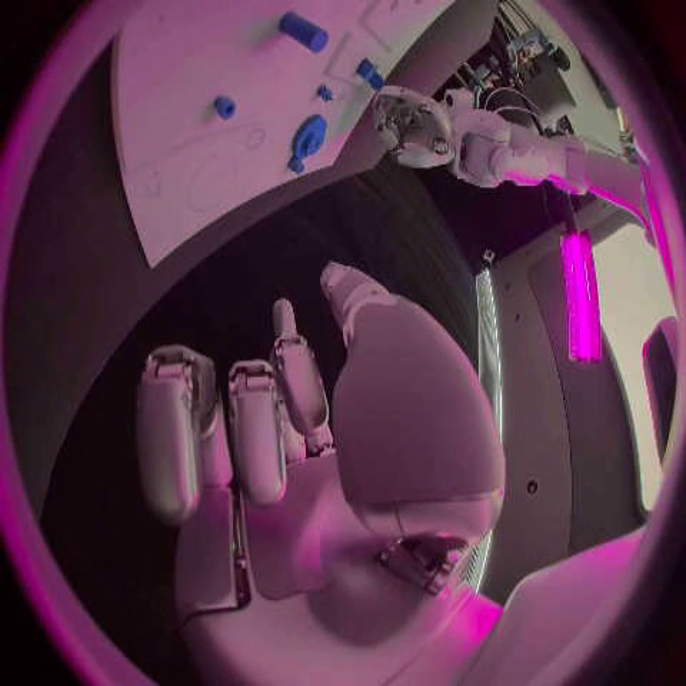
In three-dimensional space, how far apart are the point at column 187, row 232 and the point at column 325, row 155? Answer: 28.2 cm.
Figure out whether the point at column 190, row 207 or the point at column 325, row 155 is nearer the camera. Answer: The point at column 190, row 207.
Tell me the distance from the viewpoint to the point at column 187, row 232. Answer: 17.5 cm.
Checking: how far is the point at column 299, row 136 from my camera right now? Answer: 20.4 cm.
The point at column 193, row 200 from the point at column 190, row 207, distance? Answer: 0.8 cm.
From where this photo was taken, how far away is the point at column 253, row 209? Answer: 29.9 cm.
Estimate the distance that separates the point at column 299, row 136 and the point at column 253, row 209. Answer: 14.2 cm.
